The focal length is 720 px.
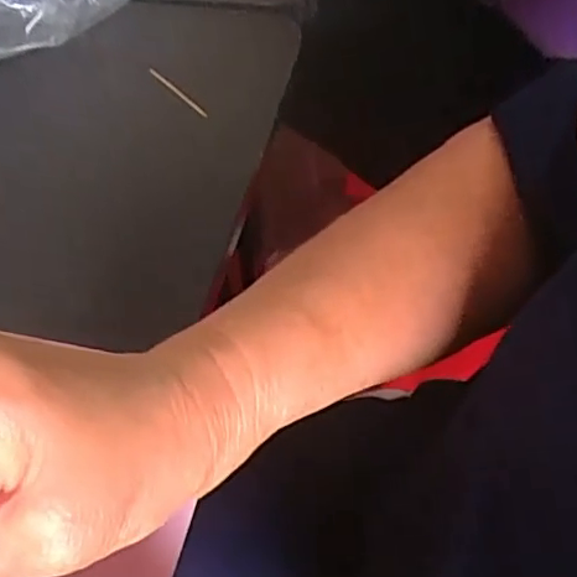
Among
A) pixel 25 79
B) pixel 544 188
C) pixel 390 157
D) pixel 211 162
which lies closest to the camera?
pixel 544 188

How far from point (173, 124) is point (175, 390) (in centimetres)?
32.0

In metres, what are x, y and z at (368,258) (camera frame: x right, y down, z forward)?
(0.031, -0.011, 0.288)

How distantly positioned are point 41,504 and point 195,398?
57mm

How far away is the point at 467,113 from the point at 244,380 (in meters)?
0.67

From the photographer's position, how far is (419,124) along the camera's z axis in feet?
2.72

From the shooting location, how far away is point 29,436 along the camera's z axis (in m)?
0.17

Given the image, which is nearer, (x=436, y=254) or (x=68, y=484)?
(x=68, y=484)

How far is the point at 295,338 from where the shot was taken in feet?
0.81

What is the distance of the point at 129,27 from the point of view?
0.46m

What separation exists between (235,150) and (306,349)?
0.913 ft

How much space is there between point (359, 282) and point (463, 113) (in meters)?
0.60

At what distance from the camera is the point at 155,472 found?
0.19 metres

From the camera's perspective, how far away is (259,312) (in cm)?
24.9

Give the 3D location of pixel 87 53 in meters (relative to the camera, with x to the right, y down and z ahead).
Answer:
(-0.127, -0.147, 0.454)

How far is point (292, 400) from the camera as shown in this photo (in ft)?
0.79

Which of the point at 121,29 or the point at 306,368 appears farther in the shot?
the point at 121,29

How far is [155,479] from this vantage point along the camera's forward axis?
19.2 centimetres

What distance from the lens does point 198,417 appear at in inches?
8.22

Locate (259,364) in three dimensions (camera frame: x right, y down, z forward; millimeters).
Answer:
(-10, 25, 235)

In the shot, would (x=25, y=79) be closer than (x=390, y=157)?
Yes

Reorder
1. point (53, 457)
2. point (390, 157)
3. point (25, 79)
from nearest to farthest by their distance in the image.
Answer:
point (53, 457) → point (25, 79) → point (390, 157)

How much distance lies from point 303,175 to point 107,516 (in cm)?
103.0
